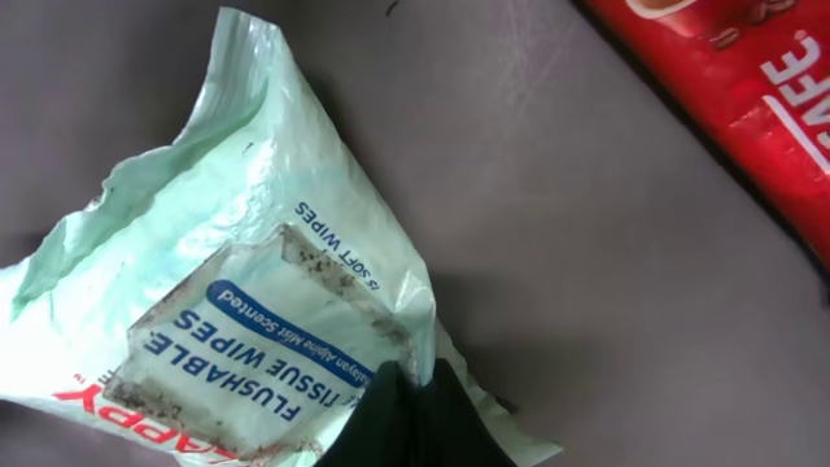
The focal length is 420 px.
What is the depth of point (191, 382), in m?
0.083
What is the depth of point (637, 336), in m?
0.107
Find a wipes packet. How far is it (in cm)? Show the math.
Location: (214, 299)
Edges: (96, 427), (398, 225)
Apparent size = sqrt((398 - 96)^2 + (427 - 225)^2) = 363 px
Physical size ≈ 7.2 cm
Distance from the camera = focal length * physical size / apparent size = 420 * 7.2 / 363 = 8.3 cm
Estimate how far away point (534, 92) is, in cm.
8.6
